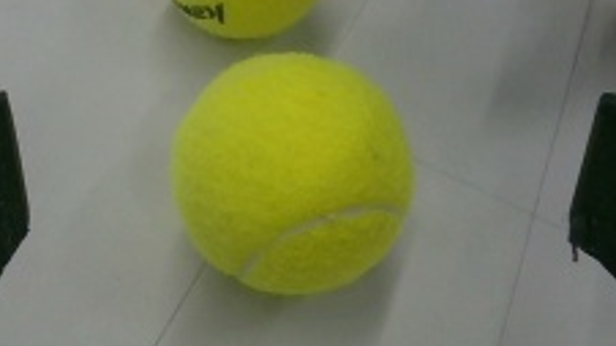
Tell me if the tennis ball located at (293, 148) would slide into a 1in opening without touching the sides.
No.
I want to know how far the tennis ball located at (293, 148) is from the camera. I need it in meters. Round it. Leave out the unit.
0.14
